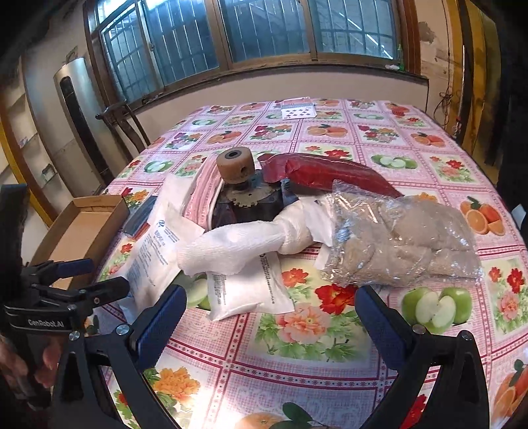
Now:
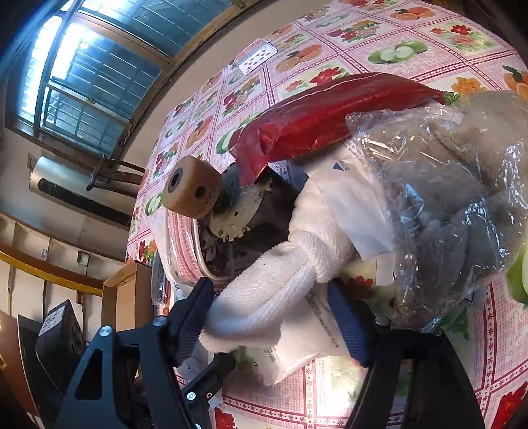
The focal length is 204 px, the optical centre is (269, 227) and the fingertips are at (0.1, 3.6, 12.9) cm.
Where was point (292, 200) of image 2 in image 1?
[281, 207]
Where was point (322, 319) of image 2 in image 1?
[269, 282]
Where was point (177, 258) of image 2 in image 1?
[191, 202]
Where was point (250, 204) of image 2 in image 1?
[261, 193]
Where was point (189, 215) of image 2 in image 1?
[227, 177]
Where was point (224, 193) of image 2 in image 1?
[245, 182]
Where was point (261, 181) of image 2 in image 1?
[273, 186]
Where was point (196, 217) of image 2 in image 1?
[228, 181]
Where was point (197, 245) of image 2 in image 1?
[213, 199]
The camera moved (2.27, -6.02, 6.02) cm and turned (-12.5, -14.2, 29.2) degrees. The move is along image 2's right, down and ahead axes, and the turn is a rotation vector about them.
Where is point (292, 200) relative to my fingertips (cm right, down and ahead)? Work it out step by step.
Match in image 1: (281, 207)
Lens distortion: small
Without the rotation = (281, 207) rotated by (12.5, 14.2, -29.2) degrees = (309, 143)
Shift in y = 143 − 200 = -57 px
Pixels from centre = 143 − 227 = -84 px
Depth = (focal length × move down − pixels from centre × move ahead) / shift = (204 × (-6.02) − (-84) × 6.02) / (-57) = (-1228.08 − (-505.68)) / (-57) = -722.4 / (-57) = 12.7 cm
Right of the camera = (x − centre x) × depth / focal length = (292 − 269) × 12.7 / 204 = 1.4 cm
Down from the camera = (y − centre y) × depth / focal length = (200 − 227) × 12.7 / 204 = -1.7 cm
Offset = (right, down, depth) − fingertips = (1.4, -1.7, 12.7) − (0.1, 3.6, 12.9) = (1.3, -5.3, -0.2) cm
Between the fingers? no
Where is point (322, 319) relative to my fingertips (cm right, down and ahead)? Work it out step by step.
Match in image 1: (269, 282)
Lens distortion: too large to triangulate
Estimated depth ≈ 11.0 cm
Right of the camera ≈ 3.2 cm
Down from the camera ≈ 5.6 cm
Offset = (right, down, depth) − fingertips = (3.2, 5.6, 11.0) − (0.1, 3.6, 12.9) = (3.1, 2.0, -1.9) cm
Between the fingers? maybe
